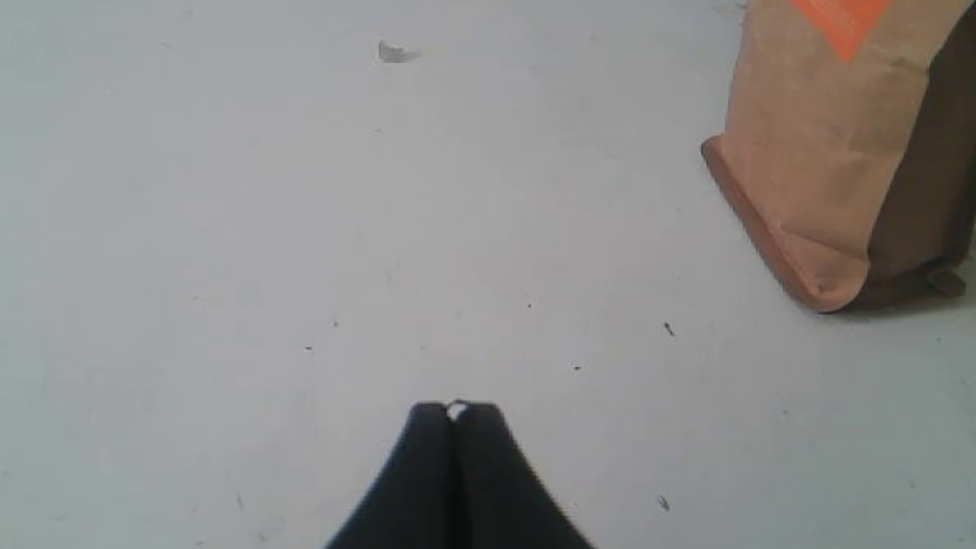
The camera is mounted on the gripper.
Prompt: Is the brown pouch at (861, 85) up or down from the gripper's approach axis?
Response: up

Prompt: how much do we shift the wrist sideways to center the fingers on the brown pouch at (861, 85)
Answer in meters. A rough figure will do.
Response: 0.13 meters right

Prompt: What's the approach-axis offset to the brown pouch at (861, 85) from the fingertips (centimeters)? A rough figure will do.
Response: approx. 17 centimeters

